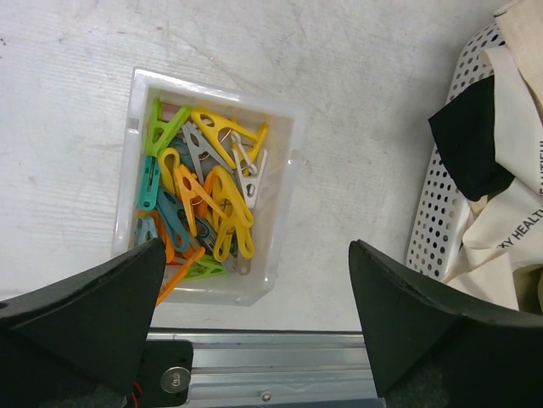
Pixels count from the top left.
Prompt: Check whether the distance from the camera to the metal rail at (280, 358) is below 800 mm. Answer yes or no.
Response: yes

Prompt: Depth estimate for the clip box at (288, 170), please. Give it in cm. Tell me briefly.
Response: Looking through the camera, the clip box at (288, 170) is about 24.4 cm away.

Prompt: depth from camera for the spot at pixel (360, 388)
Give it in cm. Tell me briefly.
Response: The camera is separated from the spot at pixel (360, 388) by 41.0 cm.

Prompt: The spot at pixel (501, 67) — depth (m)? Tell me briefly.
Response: The spot at pixel (501, 67) lies at roughly 0.249 m from the camera.

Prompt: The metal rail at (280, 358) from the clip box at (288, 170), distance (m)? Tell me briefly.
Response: The distance from the metal rail at (280, 358) to the clip box at (288, 170) is 0.230 m.

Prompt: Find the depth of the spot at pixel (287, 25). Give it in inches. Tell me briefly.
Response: The spot at pixel (287, 25) appears at a camera distance of 11.7 in.

